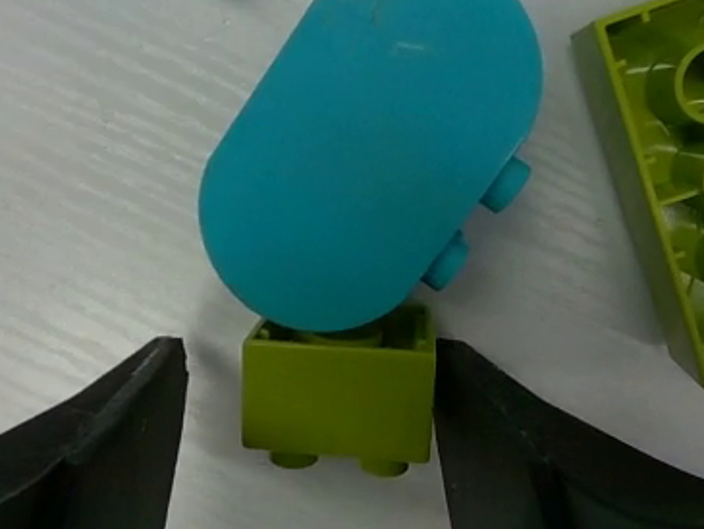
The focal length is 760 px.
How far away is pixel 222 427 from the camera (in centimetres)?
16.0

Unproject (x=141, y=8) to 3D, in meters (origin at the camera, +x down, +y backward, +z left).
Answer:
(-0.050, -0.145, 0.041)

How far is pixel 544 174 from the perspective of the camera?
0.479 feet

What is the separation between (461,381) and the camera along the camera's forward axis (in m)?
0.122

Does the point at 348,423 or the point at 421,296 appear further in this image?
the point at 421,296

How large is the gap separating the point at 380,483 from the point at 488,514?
5.9cm

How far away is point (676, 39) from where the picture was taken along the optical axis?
0.124 meters

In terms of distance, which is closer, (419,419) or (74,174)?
(419,419)

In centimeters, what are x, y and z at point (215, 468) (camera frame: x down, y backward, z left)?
(4.4, -16.2, 2.9)

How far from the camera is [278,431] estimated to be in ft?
0.427

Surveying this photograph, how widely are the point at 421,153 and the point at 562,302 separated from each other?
0.170ft

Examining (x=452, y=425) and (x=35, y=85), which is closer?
(x=452, y=425)

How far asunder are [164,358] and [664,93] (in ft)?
0.312

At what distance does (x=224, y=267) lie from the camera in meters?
0.121

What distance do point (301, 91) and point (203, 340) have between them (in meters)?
0.064

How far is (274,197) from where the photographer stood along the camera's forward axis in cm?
11.9

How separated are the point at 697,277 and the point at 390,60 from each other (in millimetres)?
66

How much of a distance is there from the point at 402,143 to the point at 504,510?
54 mm

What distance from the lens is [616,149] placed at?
13.4 centimetres

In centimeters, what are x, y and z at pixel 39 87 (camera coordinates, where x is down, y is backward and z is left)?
(-3.6, -15.0, 6.3)

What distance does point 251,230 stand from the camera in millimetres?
120
